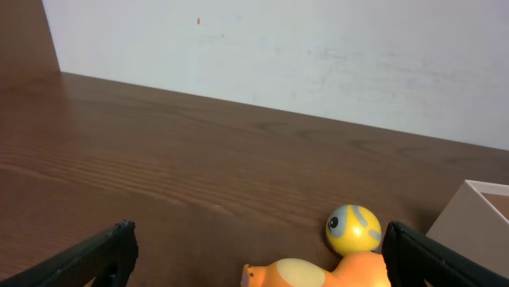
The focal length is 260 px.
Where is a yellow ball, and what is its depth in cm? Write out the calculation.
Position in the image: (352, 227)
Endpoints: (326, 233), (378, 224)
Span in the image = sqrt((378 - 326)^2 + (233 - 224)^2) = 53 px
Actual span ≈ 5.5 cm
Depth = focal length * actual span / span in the image = 260 * 5.5 / 53 = 27.0 cm
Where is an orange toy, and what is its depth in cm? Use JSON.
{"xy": [361, 271], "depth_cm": 21.4}
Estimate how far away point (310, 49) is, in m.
0.542
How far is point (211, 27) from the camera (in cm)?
54.6
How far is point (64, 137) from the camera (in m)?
0.419
